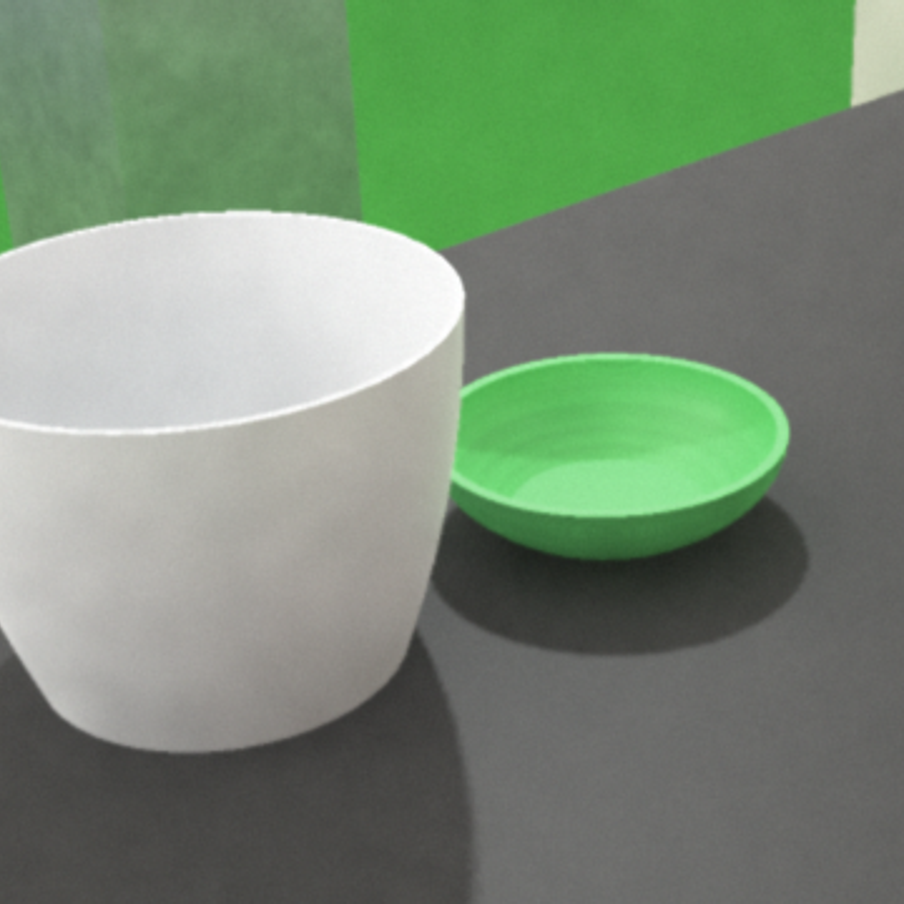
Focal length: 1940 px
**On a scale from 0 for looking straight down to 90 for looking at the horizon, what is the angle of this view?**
Approx. 63°.

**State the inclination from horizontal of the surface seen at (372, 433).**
Approx. 87°.

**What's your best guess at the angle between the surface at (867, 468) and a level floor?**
Approx. 0°.

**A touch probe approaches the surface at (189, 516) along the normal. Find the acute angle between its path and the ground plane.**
Approx. 6°.

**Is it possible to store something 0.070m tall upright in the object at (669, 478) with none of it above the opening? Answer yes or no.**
No.

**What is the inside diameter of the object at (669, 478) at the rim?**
Approx. 0.134m.

